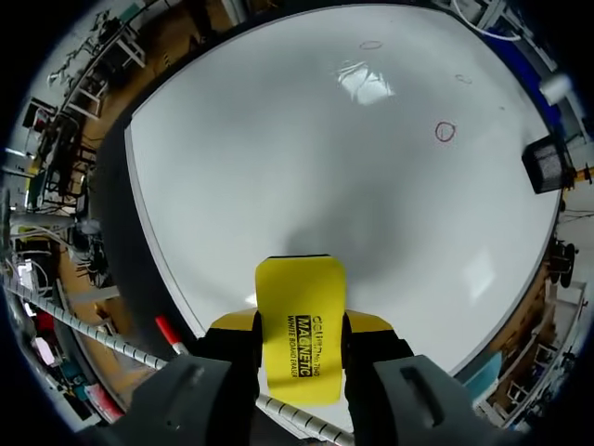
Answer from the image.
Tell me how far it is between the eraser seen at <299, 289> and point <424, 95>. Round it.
0.25 m.
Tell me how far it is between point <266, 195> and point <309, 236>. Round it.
0.05 m.
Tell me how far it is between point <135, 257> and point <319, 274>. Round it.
0.24 m.
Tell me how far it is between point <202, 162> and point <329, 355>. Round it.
0.20 m.
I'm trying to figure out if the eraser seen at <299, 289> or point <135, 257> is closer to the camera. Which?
The eraser seen at <299, 289>.
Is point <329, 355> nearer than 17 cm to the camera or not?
Yes.
